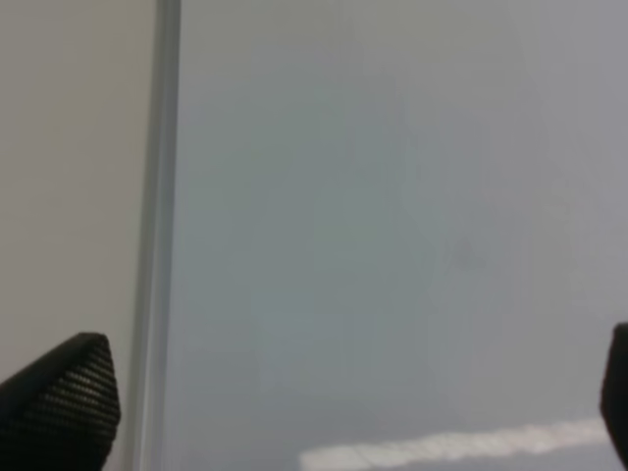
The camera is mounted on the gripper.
In terms of distance to the camera, between the point at (337, 404) and the point at (35, 71) the larger belongs to the point at (35, 71).
The image puts the point at (63, 51) at a depth of 504 mm.
Relative to the camera, the point at (232, 441) sits at a depth of 388 mm.
Relative to the camera, the point at (24, 308) sits at a depth of 406 mm.
The camera sees the point at (55, 306) at a depth of 415 mm.
The point at (24, 308) and the point at (337, 404) are 221 mm apart.
